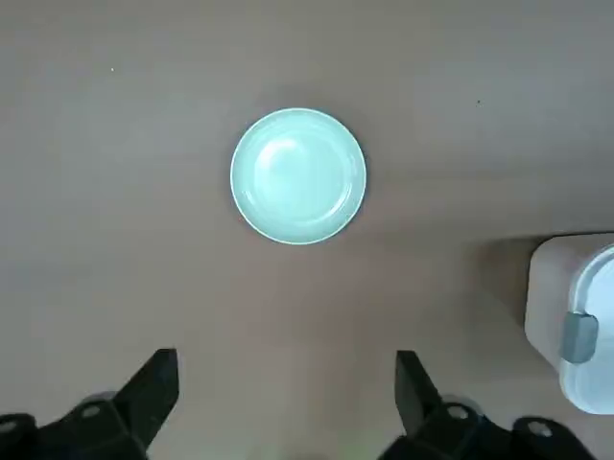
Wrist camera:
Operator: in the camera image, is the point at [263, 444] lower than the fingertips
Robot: yes
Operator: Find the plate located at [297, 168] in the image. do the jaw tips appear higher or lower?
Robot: lower
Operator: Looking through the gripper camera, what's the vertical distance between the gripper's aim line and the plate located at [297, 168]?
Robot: 3.9 inches up
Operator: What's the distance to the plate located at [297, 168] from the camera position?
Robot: 21.9 inches
